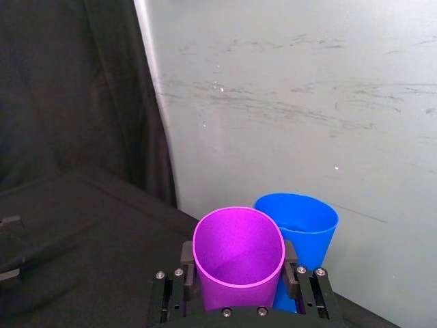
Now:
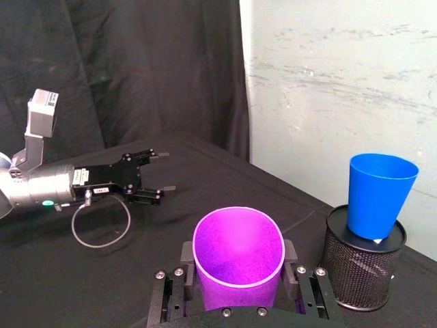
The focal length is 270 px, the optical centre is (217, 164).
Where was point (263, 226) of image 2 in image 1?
moved
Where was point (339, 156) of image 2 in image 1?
[262, 175]
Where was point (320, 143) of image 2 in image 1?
[241, 163]
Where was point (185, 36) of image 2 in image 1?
[72, 53]
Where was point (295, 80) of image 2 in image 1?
[207, 96]
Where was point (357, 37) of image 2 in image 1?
[260, 49]
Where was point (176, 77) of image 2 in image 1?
[68, 102]
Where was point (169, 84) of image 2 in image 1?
[59, 111]
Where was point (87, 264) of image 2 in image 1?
out of view
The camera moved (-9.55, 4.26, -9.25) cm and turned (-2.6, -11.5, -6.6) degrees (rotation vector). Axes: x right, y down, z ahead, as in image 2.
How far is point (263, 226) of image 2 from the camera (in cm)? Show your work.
Same point in image 1: it moved, so can't triangulate
Depth by eye: about 16.3 cm
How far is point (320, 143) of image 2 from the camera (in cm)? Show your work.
Same point in image 1: (241, 163)
Lens distortion: small
Without the rotation = (241, 163) rotated by (2.6, 11.5, 6.6) degrees = (298, 157)
Shift in x = 298 - 320 = -22 px
Pixels from centre = 298 - 217 = 81 px
Depth = (focal length * move right - pixels from centre * move ahead) / shift = (270 * (-9.55) - 81 * (-9.25)) / (-22) = (-2578.5 - (-749.25)) / (-22) = -1829.25 / (-22) = 83.1 cm
